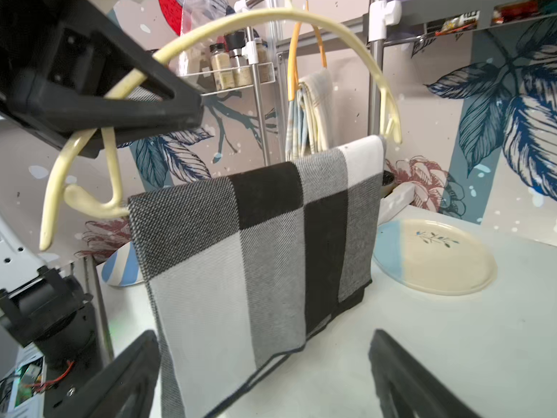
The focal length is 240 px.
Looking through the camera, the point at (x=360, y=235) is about 13 in away.
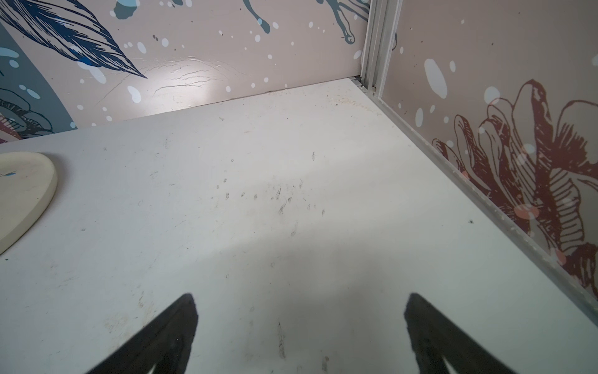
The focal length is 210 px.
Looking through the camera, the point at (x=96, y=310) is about 7 in away.
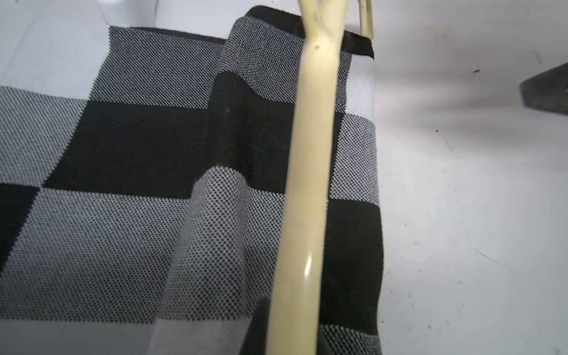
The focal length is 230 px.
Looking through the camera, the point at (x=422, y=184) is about 8 in away.
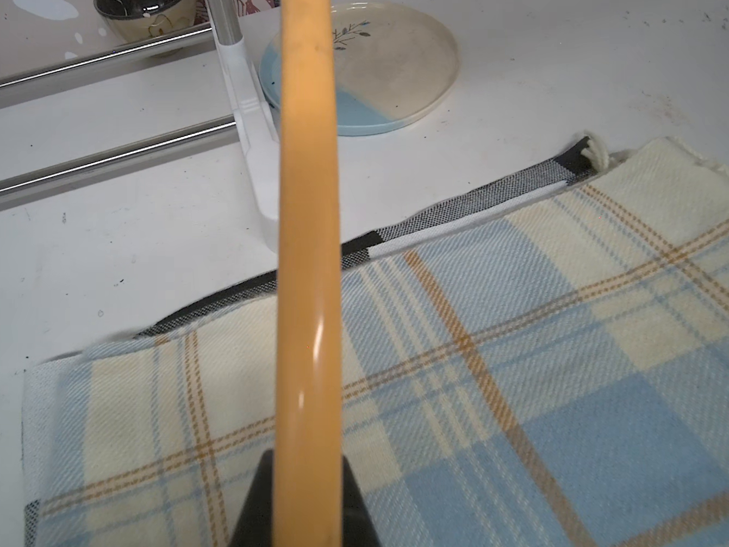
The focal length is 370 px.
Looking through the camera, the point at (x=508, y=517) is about 8 in away.
